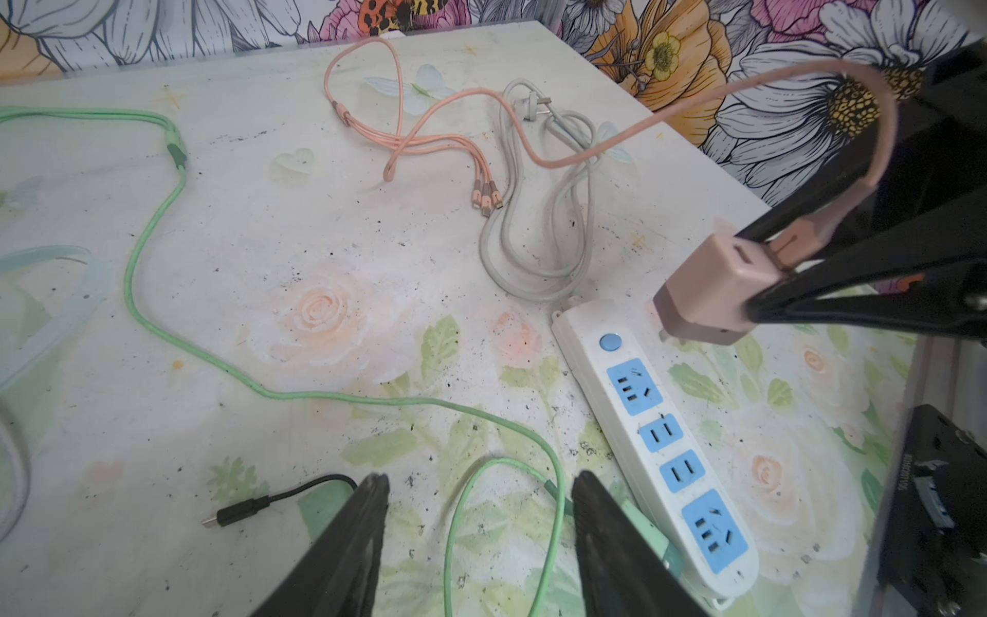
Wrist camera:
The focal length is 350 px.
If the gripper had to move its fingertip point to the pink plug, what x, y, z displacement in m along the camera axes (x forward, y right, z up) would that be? (0.060, 0.103, 0.054)
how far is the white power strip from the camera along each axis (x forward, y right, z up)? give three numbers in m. (0.236, 0.120, -0.094)
